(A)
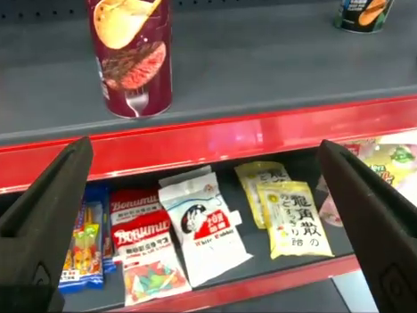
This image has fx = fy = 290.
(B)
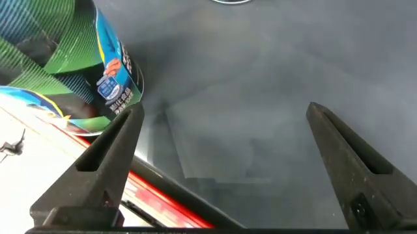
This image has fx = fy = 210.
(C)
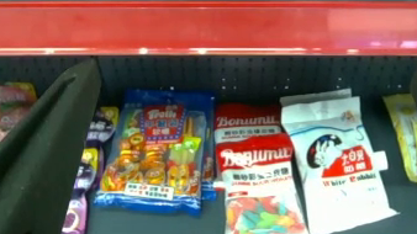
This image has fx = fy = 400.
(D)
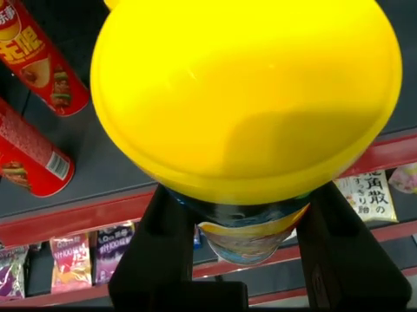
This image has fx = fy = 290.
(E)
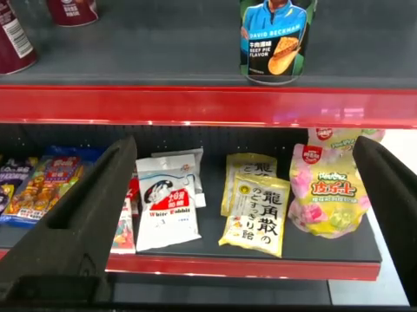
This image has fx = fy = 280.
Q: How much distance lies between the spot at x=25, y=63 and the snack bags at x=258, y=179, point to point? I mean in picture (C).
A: It's about 470 mm.
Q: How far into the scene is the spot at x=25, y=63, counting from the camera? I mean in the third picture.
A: It's about 751 mm away.
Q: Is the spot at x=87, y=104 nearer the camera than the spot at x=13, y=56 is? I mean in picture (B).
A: Nope.
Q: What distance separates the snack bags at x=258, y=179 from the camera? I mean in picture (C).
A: 629 mm, roughly.
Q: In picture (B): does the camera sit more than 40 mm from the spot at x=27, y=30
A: Yep.
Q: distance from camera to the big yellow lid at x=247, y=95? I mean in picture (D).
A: The camera is 61 mm from the big yellow lid at x=247, y=95.
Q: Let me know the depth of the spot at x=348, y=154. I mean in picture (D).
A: 54 mm.
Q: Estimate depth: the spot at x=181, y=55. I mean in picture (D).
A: Depth: 66 mm.
